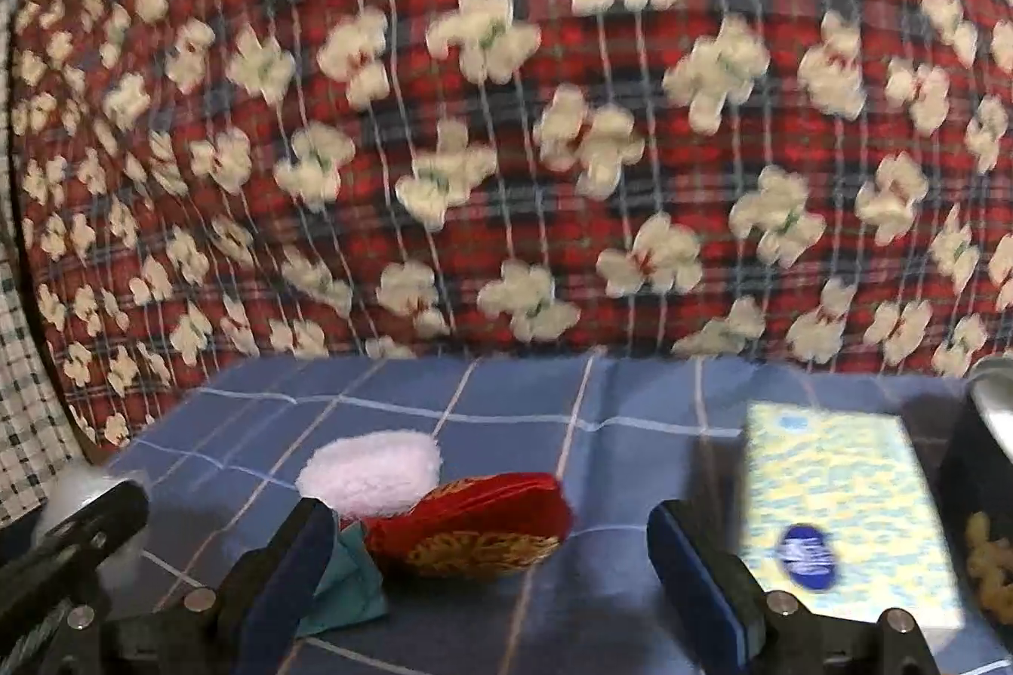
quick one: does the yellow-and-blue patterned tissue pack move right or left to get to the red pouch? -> left
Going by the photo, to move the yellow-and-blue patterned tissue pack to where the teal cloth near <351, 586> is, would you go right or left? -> left
